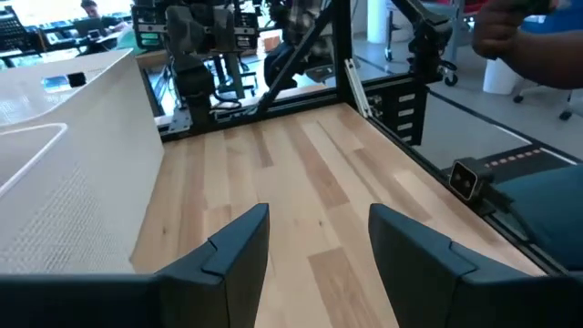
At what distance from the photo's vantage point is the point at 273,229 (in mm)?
417

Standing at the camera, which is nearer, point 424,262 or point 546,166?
point 424,262

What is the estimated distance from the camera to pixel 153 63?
1748mm

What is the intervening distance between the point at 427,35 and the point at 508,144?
1585mm

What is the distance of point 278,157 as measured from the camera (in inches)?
22.80

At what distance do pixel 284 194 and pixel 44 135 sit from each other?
0.31 metres

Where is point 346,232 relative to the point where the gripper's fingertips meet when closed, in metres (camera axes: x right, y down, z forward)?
(0.060, 0.070, 0.285)

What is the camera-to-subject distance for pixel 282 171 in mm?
537

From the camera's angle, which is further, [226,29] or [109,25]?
[109,25]

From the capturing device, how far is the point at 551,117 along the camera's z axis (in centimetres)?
207.7

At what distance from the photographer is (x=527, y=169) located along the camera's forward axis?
1.64 meters

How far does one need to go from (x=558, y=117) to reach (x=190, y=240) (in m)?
2.66

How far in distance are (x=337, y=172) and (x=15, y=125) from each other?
413 millimetres

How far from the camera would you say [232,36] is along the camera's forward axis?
470 millimetres

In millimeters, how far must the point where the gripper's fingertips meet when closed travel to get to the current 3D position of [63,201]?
204

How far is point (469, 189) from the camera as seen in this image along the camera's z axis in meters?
0.39

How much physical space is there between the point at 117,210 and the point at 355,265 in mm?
310

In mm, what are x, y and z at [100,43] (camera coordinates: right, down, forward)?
(-2219, -1412, 3344)

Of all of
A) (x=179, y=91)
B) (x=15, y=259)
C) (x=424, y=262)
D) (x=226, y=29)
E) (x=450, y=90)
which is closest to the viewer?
(x=424, y=262)

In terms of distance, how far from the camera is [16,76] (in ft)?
1.74

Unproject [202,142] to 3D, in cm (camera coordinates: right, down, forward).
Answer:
(-21.0, -5.5, 67.5)

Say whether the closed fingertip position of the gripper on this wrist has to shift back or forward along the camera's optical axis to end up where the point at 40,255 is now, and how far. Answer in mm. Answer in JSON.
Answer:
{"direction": "forward", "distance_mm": 72}

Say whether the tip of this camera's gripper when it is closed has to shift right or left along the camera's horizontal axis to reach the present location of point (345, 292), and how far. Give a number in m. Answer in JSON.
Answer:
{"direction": "right", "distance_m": 0.046}

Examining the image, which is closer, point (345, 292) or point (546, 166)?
point (345, 292)

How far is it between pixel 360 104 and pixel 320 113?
0.10 metres

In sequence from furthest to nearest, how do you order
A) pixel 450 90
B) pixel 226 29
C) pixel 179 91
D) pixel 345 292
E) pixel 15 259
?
pixel 450 90 → pixel 179 91 → pixel 226 29 → pixel 345 292 → pixel 15 259

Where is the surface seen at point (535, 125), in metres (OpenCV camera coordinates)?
(1.674, -0.286, 2.025)
